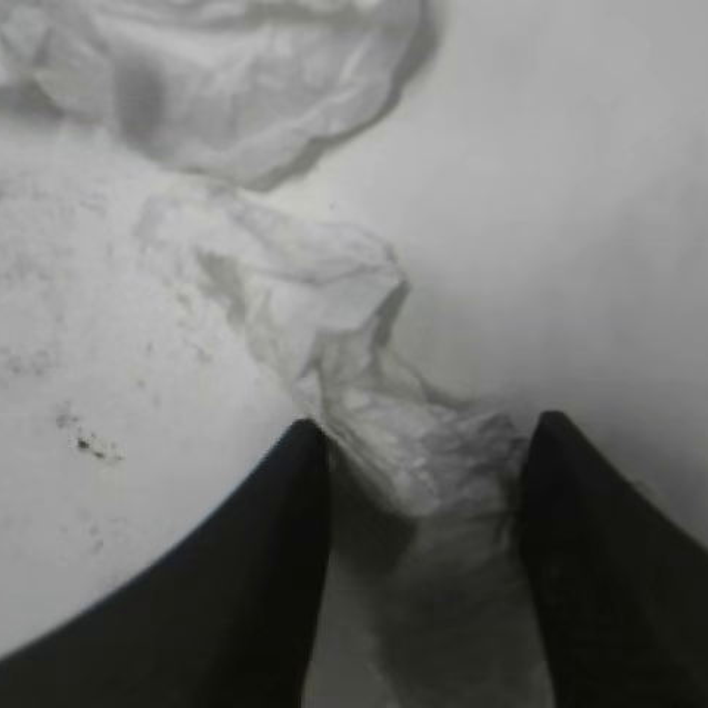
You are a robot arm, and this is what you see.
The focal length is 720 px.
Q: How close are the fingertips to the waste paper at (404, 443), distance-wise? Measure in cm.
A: 0.9 cm.
